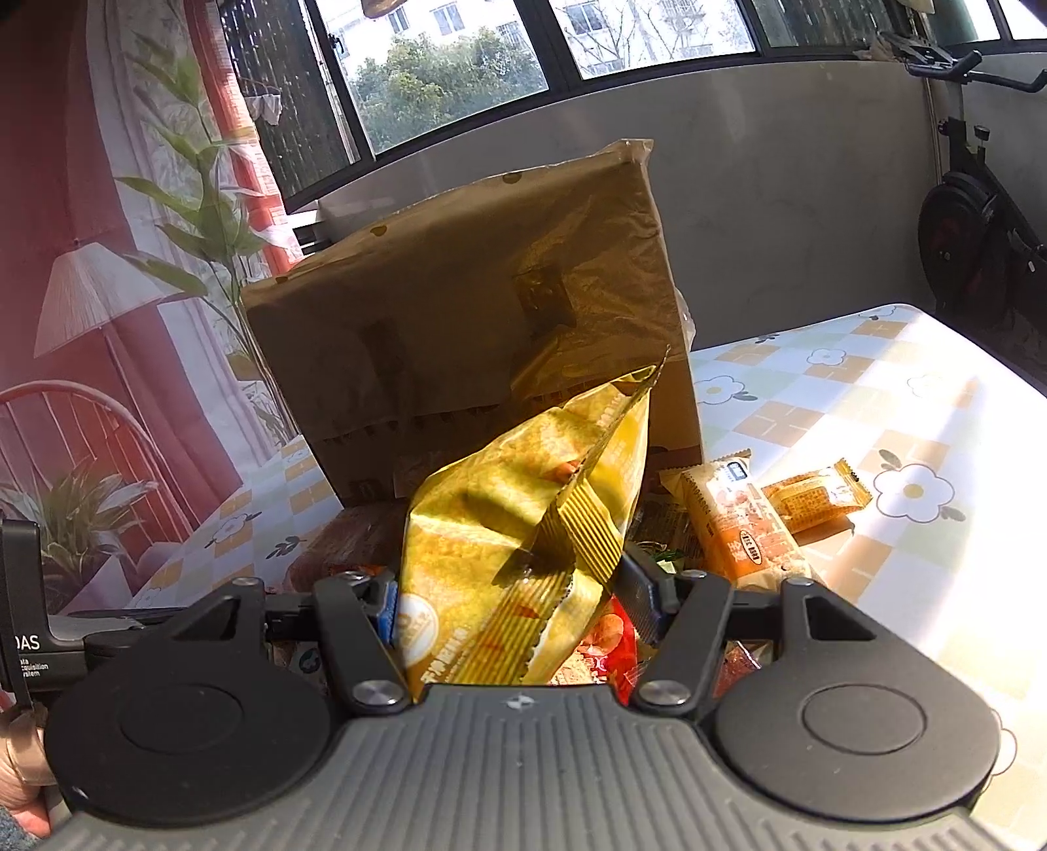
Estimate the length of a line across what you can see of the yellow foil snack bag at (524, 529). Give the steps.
Actual span ≈ 5.4 cm
Edge pixels: (410, 512), (622, 545)
Apparent span = sqrt((622 - 410)^2 + (545 - 512)^2) = 215 px
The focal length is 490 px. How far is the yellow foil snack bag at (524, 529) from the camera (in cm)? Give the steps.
Distance = focal length * actual span / apparent span = 490 * 5.4 / 215 = 12.3 cm
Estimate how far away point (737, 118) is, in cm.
118.5
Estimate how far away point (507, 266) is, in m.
0.261
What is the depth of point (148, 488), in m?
0.515
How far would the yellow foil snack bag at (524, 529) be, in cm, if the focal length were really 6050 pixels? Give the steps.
Distance = focal length * actual span / apparent span = 6050 * 5.4 / 215 = 152.0 cm
